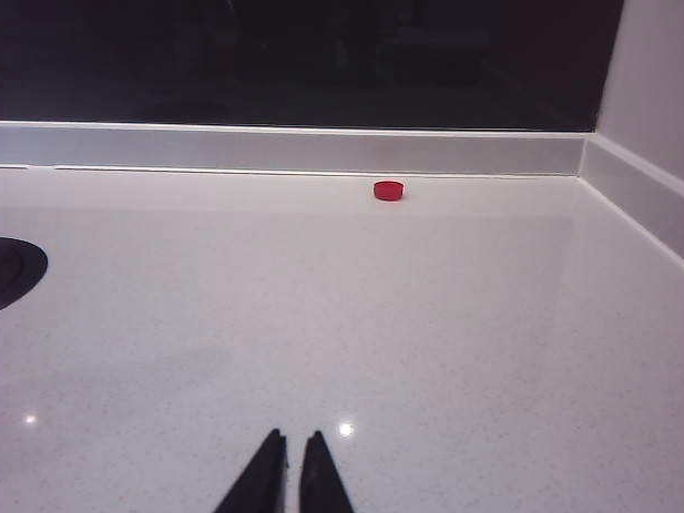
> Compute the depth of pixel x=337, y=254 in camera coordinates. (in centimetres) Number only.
42.7
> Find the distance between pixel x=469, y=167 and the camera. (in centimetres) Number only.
62.2
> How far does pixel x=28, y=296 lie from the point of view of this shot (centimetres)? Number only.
36.0
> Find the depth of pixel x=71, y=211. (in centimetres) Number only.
50.7
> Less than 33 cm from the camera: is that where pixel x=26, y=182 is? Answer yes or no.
No.
